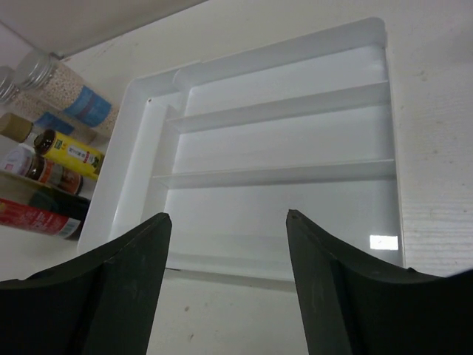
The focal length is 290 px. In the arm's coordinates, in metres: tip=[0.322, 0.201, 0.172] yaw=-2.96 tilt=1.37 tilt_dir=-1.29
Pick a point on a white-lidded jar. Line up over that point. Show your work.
White-lidded jar: at (41, 75)
Spot straight below the gripper: (307, 266)
Offset right in the picture ≈ -0.267 m
Offset up in the picture ≈ 0.233 m
Picture right, in the arm's axes = (cos(yaw), sin(yaw)) = (cos(-2.96), sin(-2.96)) = (-0.984, -0.181)
Picture up, in the arm's axes = (-sin(yaw), cos(yaw)) = (0.181, -0.984)
Move = offset right · picture right + offset up · picture up = -0.267 · (-0.984, -0.181) + 0.233 · (0.181, -0.984) = (0.305, -0.181) m
New position = tip + move = (0.322, 0.201) + (0.305, -0.181) = (0.627, 0.020) m
Length of the move = √(0.305² + (-0.181)²) = 0.355 m
Lined up to begin with (within 0.02 m)? 0.355 ≥ 0.02, so no
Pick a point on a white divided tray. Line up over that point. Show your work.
White divided tray: at (229, 142)
Spot straight below the gripper: (307, 266)
Offset right in the picture ≈ -0.076 m
Offset up in the picture ≈ 0.154 m
Picture right, in the arm's axes = (cos(yaw), sin(yaw)) = (cos(-2.96), sin(-2.96)) = (-0.984, -0.181)
Picture up, in the arm's axes = (-sin(yaw), cos(yaw)) = (0.181, -0.984)
Move = offset right · picture right + offset up · picture up = -0.076 · (-0.984, -0.181) + 0.154 · (0.181, -0.984) = (0.103, -0.138) m
New position = tip + move = (0.322, 0.201) + (0.103, -0.138) = (0.425, 0.063) m
Length of the move = √(0.103² + (-0.138)²) = 0.172 m
Lined up to begin with (within 0.02 m)? 0.172 ≥ 0.02, so no
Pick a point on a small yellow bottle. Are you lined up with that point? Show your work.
Small yellow bottle: at (55, 146)
Spot straight below the gripper: (307, 266)
Offset right in the picture ≈ -0.273 m
Offset up in the picture ≈ 0.156 m
Picture right, in the arm's axes = (cos(yaw), sin(yaw)) = (cos(-2.96), sin(-2.96)) = (-0.984, -0.181)
Picture up, in the arm's axes = (-sin(yaw), cos(yaw)) = (0.181, -0.984)
Move = offset right · picture right + offset up · picture up = -0.273 · (-0.984, -0.181) + 0.156 · (0.181, -0.984) = (0.297, -0.104) m
New position = tip + move = (0.322, 0.201) + (0.297, -0.104) = (0.619, 0.097) m
Length of the move = √(0.297² + (-0.104)²) = 0.315 m
Lined up (within 0.02 m)? 0.315 ≥ 0.02, so no
